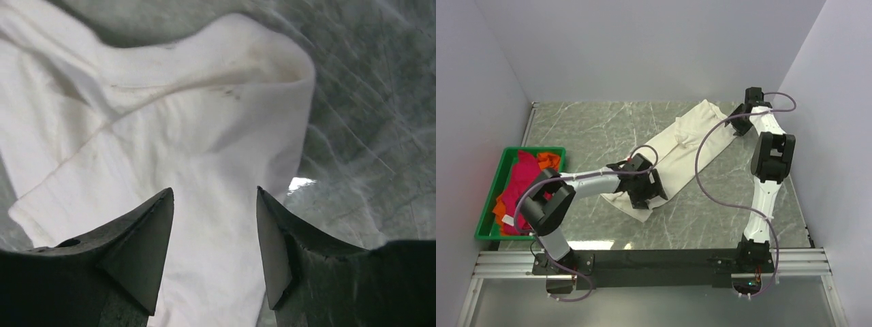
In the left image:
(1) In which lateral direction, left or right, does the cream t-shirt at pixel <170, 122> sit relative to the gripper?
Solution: To bring the tool in line with the cream t-shirt at pixel <170, 122>, nudge it left.
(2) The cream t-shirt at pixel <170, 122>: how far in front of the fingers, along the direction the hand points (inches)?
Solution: Looking down the gripper's axis, the fingertips are behind the cream t-shirt at pixel <170, 122> by 1.9 in.
